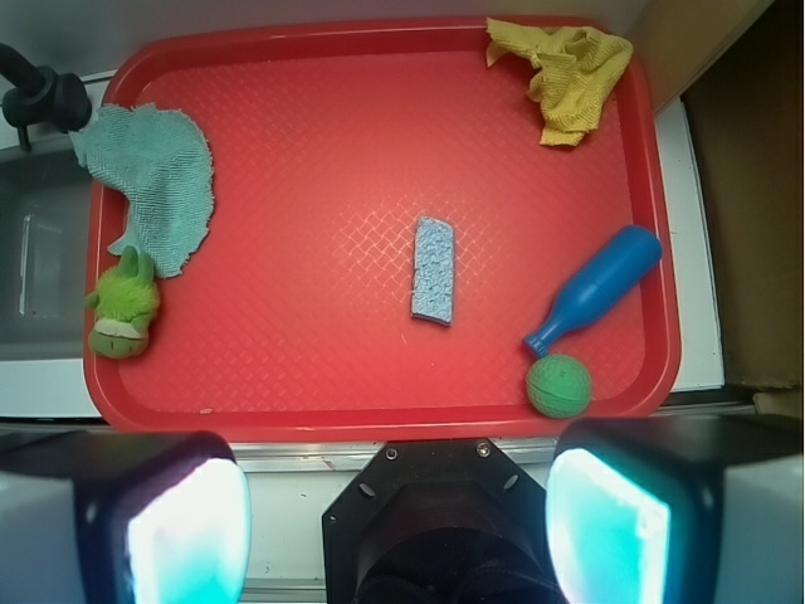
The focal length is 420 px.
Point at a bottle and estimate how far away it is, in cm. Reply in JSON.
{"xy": [616, 269], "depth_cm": 26.1}
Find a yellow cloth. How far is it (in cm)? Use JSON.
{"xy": [576, 91], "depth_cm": 29.1}
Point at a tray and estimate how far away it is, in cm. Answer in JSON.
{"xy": [350, 131], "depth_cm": 30.9}
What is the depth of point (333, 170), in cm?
30.6
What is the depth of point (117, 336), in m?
0.279
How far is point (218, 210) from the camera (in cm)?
30.6
